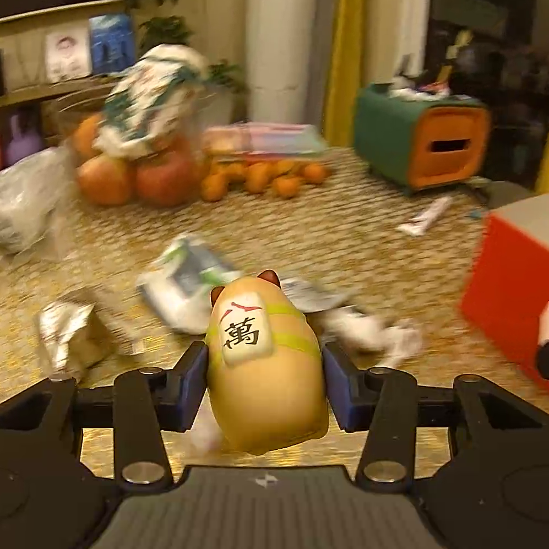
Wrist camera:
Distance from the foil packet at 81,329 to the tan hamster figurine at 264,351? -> The real-world distance between the tan hamster figurine at 264,351 and the foil packet at 81,329 is approximately 8.3 inches.
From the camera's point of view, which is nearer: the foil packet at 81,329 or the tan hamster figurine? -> Depth-wise, of the foil packet at 81,329 and the tan hamster figurine, the nearer is the tan hamster figurine.
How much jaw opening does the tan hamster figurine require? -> The real width of the tan hamster figurine is roughly 1.5 inches.
